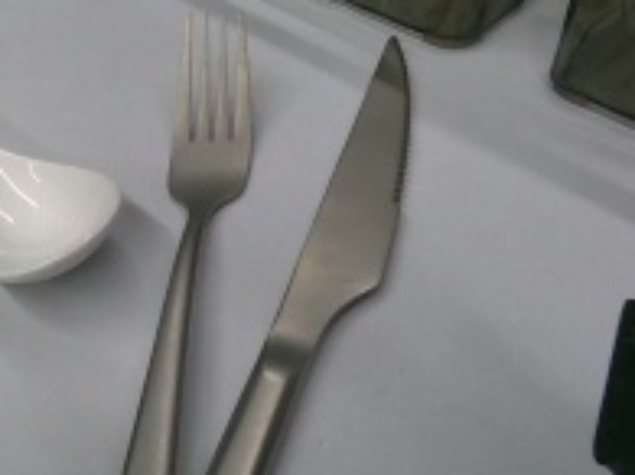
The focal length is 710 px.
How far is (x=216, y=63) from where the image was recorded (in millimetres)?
236

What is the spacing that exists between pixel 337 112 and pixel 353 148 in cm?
1.8

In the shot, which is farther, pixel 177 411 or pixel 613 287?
pixel 613 287

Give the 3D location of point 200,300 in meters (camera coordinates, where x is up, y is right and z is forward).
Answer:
(-0.016, -0.029, 0.174)

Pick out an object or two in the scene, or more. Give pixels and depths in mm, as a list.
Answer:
- steel fork (187,278): 174 mm
- white ceramic spoon (1,206): 182 mm

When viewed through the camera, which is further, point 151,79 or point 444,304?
point 151,79

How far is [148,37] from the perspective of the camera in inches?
9.77

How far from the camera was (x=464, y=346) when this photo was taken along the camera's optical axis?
16.5 centimetres

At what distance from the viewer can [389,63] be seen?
0.227 meters

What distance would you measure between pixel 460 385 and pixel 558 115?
0.302ft

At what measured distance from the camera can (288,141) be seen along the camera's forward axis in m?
0.210

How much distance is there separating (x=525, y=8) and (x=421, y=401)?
148mm

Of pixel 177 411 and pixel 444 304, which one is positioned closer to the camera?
pixel 177 411

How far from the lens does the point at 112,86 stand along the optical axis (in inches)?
9.09

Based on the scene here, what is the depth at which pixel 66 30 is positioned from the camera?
0.253m

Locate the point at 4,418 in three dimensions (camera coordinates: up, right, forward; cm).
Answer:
(-4.2, -7.2, 15.3)

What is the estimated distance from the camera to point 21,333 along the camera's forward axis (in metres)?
0.168
